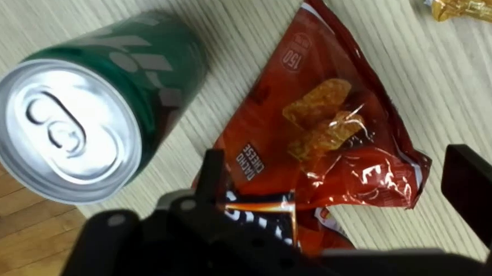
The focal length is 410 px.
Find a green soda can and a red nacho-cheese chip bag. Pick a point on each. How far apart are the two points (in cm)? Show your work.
Green soda can: pixel (85, 106), depth ≈ 13.3 cm
Red nacho-cheese chip bag: pixel (315, 142), depth ≈ 17.9 cm
Offset in the image plane ≈ 8.3 cm
Depth offset = 17.9 - 13.3 = 4.6 cm
Distance = sqrt(offset in the image plane^2 + depth offset^2) = sqrt(8.3^2 + 4.6^2) = 9.5 cm
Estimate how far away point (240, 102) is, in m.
0.242
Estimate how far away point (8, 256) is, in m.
1.265
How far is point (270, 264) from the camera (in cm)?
8.2
